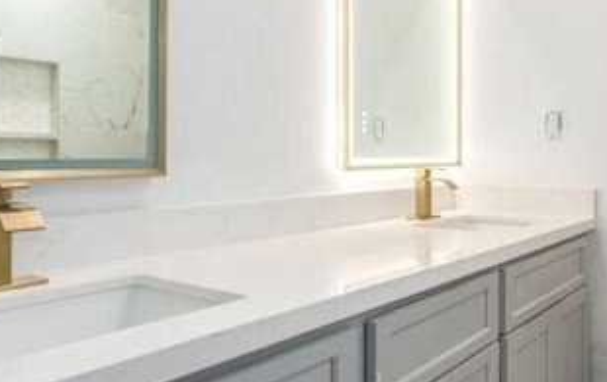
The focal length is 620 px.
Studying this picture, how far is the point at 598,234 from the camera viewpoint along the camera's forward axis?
2.12 meters

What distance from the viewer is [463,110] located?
2.39m

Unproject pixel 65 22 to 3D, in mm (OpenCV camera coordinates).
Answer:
(-453, -324, 1155)

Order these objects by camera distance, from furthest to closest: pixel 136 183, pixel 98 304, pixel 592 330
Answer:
pixel 592 330 > pixel 136 183 > pixel 98 304

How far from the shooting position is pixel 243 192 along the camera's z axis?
156 cm

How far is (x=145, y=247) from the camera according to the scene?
1.31 metres

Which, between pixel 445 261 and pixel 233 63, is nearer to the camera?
pixel 445 261

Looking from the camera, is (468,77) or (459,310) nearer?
(459,310)

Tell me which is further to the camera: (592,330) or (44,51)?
(592,330)

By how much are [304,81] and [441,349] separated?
2.70 ft

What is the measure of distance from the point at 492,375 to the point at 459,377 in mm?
190

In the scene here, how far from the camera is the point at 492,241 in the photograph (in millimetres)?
1561

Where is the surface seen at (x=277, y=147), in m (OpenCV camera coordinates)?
(-0.07, -0.12, 1.65)

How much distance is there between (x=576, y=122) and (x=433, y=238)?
838 mm

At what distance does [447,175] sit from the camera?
7.86ft

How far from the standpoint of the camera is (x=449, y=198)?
93.9 inches

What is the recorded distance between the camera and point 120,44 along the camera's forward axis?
1.24 meters

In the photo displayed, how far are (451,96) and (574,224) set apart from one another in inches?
26.7

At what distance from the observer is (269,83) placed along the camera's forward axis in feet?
5.30

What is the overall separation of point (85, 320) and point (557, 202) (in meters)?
1.68

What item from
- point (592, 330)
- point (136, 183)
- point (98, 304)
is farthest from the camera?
point (592, 330)

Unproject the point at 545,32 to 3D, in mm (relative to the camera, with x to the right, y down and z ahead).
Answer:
(884, -581, 2178)

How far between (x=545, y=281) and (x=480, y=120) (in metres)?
0.78
